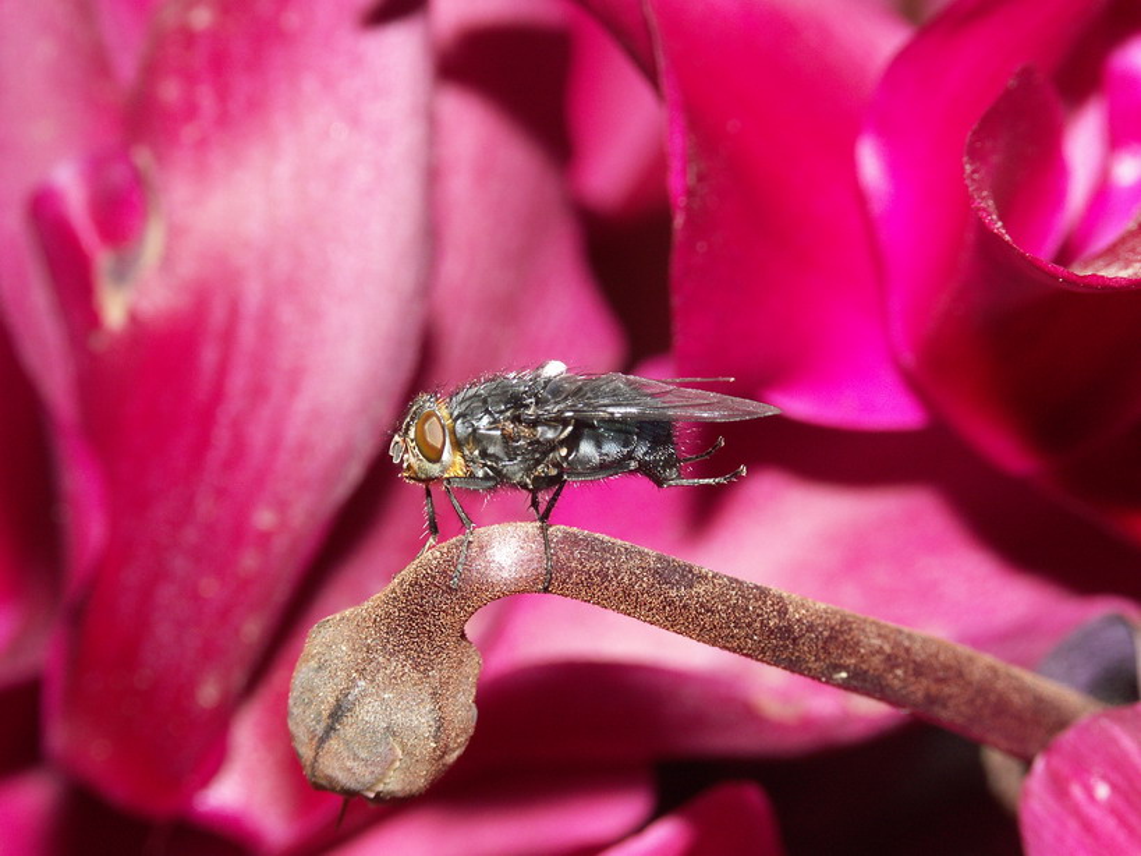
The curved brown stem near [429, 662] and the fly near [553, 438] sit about 0.3 inches from each other.
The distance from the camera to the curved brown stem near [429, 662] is 2.7 inches.
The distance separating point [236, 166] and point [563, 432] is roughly 1.2 inches.
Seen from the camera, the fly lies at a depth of 2.7 inches.
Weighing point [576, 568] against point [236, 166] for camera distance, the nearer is point [576, 568].
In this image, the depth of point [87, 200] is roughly 3.9 inches.
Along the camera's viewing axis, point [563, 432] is 2.7 inches out.
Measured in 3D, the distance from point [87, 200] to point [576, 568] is 1.6 inches.
